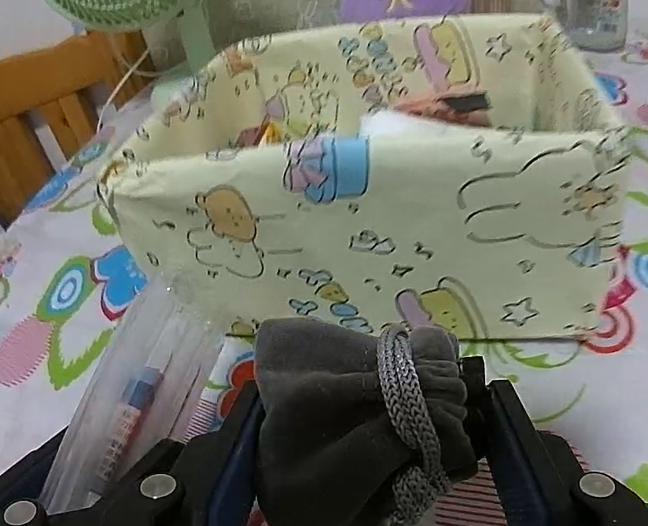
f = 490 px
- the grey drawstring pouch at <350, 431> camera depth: 0.098 m
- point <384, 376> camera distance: 0.098 m
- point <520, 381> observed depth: 0.177 m
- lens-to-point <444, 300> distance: 0.175 m
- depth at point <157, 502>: 0.073 m
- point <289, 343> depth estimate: 0.116 m
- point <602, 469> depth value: 0.141 m
